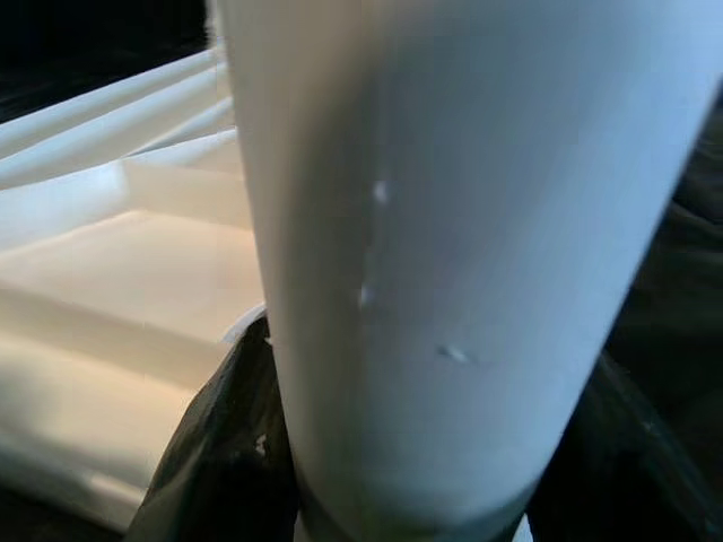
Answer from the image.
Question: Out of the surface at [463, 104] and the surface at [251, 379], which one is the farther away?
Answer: The surface at [251, 379] sits farther back.

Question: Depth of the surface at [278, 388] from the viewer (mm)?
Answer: 62 mm, roughly.

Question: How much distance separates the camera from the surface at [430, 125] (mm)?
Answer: 42 mm.

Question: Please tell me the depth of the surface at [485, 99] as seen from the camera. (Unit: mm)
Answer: Estimated at 41 mm.

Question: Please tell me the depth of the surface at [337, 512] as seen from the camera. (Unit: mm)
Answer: Somewhere near 60 mm.

